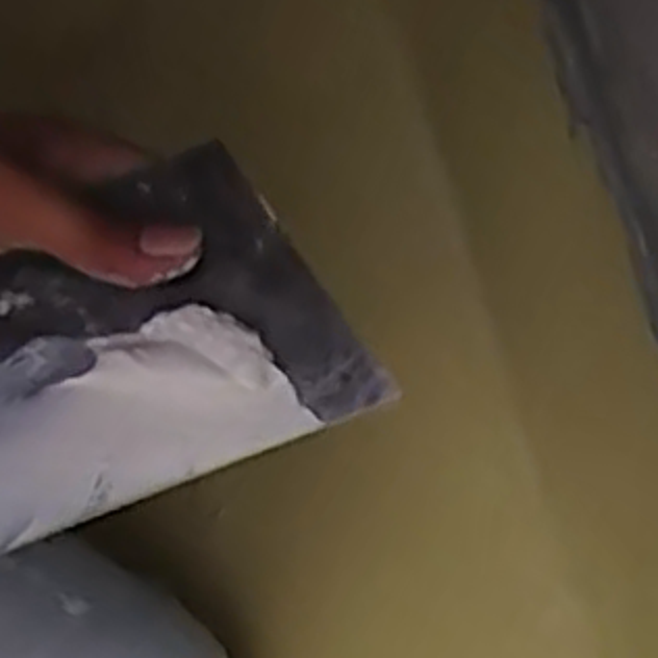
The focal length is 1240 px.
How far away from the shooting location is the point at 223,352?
1.187 ft

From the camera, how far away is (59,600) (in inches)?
17.92

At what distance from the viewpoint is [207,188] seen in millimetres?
393

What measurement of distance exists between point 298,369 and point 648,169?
0.12m

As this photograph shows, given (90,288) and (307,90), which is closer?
(90,288)

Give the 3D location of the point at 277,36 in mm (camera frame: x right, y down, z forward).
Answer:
(-26, -156, 682)

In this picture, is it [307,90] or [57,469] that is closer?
[57,469]

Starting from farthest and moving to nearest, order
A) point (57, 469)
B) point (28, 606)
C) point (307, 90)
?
1. point (307, 90)
2. point (28, 606)
3. point (57, 469)

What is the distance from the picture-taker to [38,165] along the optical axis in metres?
0.38

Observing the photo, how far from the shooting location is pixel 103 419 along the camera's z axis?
1.200 ft

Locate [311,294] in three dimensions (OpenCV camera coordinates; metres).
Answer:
(-0.005, -0.010, 0.381)

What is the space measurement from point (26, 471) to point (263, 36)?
38.6 cm

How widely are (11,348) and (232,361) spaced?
0.07 meters

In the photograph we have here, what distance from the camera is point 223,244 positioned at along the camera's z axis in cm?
39.1

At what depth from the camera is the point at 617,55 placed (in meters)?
0.38

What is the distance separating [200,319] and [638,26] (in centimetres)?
15.0

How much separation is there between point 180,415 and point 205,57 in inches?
15.57

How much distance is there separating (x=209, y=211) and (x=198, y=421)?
0.231 feet

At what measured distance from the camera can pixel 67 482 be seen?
0.36 metres

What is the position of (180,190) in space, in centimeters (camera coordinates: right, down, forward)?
(-4.6, -4.3, 39.5)

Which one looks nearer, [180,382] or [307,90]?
[180,382]

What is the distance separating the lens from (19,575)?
456mm

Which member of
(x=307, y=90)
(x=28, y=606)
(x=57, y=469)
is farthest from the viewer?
(x=307, y=90)
